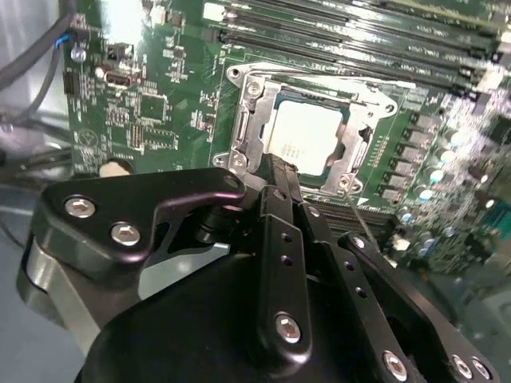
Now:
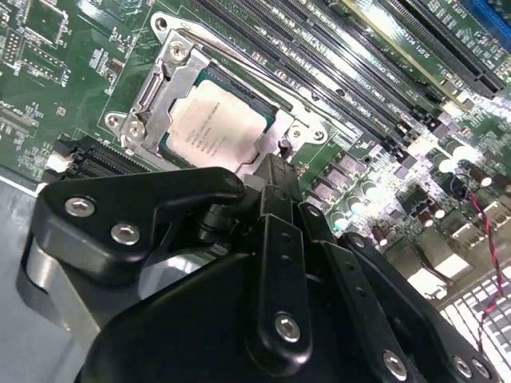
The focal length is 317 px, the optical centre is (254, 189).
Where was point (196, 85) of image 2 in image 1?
[276, 108]
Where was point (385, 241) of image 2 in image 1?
[485, 177]
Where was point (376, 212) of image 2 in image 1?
[466, 154]
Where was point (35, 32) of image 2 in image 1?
[148, 118]
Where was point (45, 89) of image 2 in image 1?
[164, 156]
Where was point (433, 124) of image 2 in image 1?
[495, 57]
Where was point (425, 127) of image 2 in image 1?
[489, 61]
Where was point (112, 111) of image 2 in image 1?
[216, 153]
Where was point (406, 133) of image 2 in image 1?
[470, 75]
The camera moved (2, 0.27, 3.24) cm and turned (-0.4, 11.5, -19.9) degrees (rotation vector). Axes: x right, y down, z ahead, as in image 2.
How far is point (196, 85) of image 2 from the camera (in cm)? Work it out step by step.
Match in image 1: (276, 108)
Lens distortion: small
Without the rotation = (276, 108) rotated by (0.4, -11.5, 19.9) degrees = (240, 107)
Parallax in x = 240 − 196 = 44 px
Pixels from centre = 240 − 254 = -14 px
Depth = (focal length × move right − pixels from centre × move ahead) / parallax = (317 × 2 − (-14) × 3.24) / 44 = (634 − (-45.36)) / 44 = 679.36 / 44 = 15.4 cm
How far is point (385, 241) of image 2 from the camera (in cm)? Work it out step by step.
Match in image 1: (485, 177)
Lens distortion: small
Without the rotation = (485, 177) rotated by (0.4, -11.5, 19.9) degrees = (392, 237)
Parallax in x = 392 − 385 = 7 px, too small to triangulate
Depth by eye ≈ 19.4 cm
